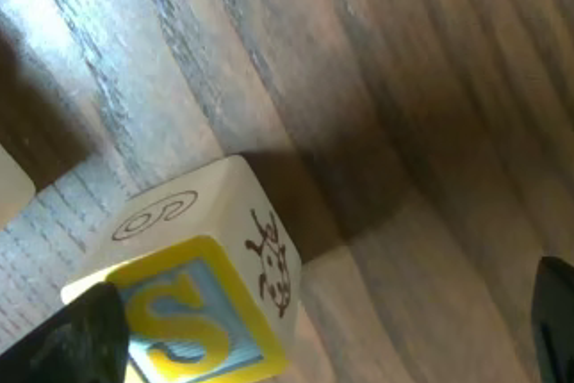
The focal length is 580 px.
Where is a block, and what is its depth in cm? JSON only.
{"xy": [196, 259], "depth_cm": 9.3}
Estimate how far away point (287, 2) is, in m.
0.11
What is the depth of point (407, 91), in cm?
11.2
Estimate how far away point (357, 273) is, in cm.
12.7
